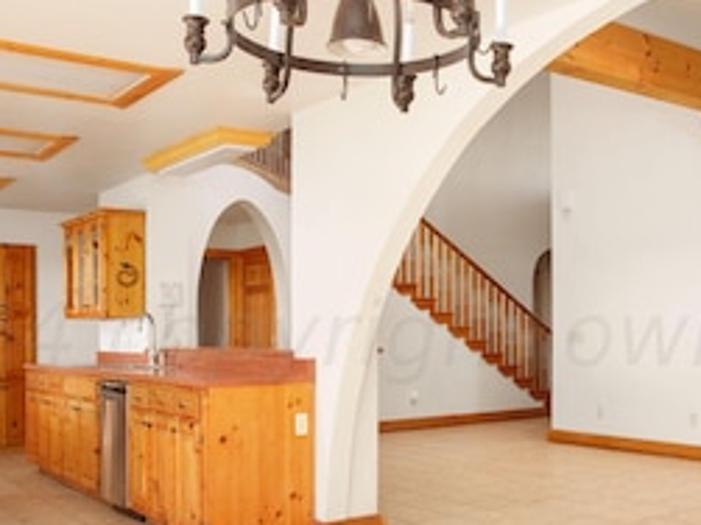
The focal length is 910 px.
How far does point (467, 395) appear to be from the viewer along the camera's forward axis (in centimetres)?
1142

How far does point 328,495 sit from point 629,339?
15.1 ft

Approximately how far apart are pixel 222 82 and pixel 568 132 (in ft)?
17.3

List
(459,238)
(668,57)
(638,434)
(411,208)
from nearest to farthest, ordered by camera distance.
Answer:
1. (411,208)
2. (668,57)
3. (638,434)
4. (459,238)

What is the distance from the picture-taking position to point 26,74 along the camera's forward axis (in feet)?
17.9

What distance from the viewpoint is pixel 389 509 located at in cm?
627

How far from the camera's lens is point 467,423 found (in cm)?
1130

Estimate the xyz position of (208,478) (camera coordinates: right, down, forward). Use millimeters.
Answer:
(-775, 1218, 5157)

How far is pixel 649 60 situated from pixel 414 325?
16.7 ft

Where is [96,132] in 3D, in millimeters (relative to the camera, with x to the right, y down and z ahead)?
(-1750, -891, 6876)

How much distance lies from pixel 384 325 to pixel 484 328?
1.74 meters

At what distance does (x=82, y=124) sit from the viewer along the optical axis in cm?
662

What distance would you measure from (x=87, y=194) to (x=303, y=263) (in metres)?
4.63

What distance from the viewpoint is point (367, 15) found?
219 cm

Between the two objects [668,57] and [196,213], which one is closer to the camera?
[668,57]

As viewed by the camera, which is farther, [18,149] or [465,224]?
[465,224]

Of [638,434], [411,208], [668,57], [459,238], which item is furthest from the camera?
[459,238]

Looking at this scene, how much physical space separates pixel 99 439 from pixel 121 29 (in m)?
3.48

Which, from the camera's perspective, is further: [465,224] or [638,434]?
[465,224]

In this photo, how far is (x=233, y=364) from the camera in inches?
247

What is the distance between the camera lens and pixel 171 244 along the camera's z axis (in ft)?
29.1

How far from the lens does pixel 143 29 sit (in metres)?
4.55

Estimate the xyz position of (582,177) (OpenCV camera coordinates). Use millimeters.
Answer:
(2484, -901, 9534)
